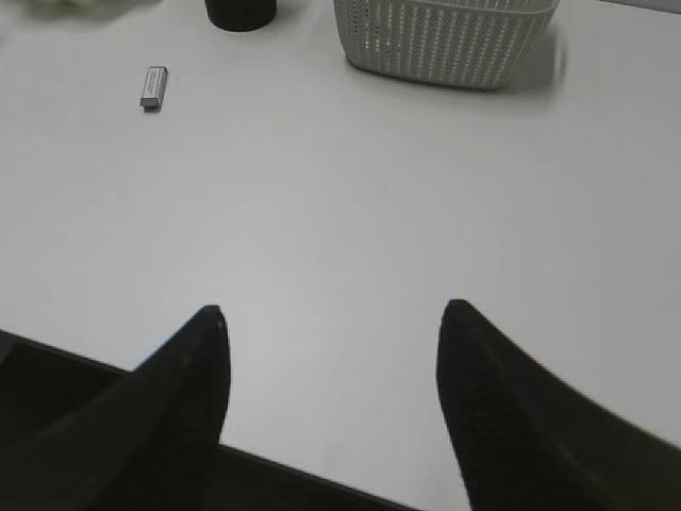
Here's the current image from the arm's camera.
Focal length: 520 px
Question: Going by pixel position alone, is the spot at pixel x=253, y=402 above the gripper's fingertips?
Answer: no

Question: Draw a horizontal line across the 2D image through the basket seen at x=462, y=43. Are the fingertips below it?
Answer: yes

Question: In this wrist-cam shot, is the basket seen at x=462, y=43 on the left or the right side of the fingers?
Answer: right

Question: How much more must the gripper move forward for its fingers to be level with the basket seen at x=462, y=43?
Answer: 39.2 cm

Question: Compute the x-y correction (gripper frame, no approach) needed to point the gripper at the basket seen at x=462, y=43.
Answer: 11.8 cm right and 3.6 cm up

